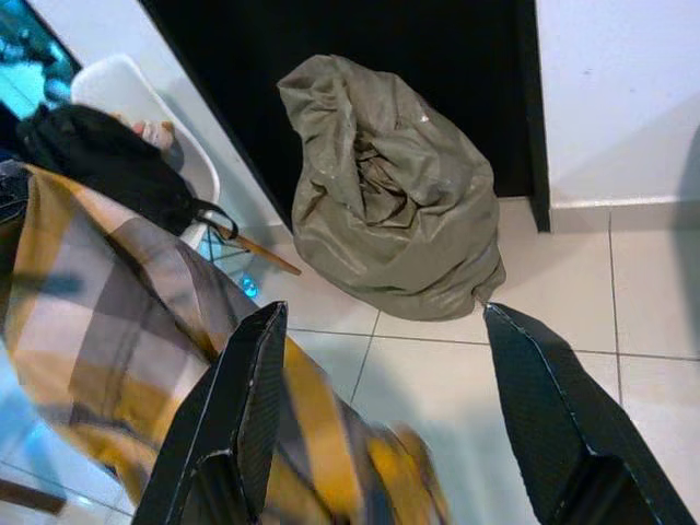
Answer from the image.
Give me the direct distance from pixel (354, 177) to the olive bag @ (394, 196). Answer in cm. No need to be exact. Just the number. 9
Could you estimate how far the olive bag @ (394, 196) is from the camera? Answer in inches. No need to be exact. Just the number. 37
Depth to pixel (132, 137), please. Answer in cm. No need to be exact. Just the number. 100
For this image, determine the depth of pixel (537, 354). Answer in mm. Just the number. 84
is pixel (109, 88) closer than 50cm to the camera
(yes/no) no
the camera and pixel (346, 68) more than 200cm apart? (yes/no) no
